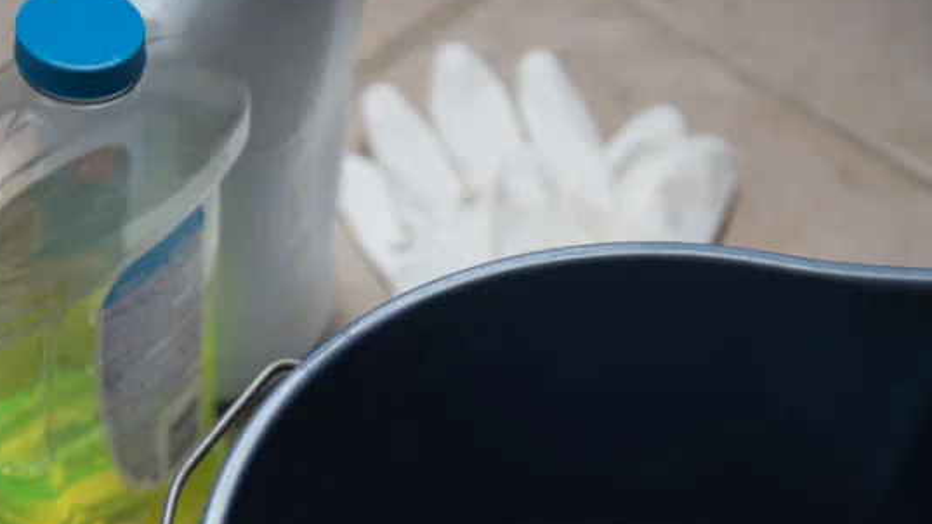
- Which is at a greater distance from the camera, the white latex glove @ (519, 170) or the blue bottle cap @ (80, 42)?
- The farther one is the white latex glove.
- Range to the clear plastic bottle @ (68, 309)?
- It's about 39 in away.
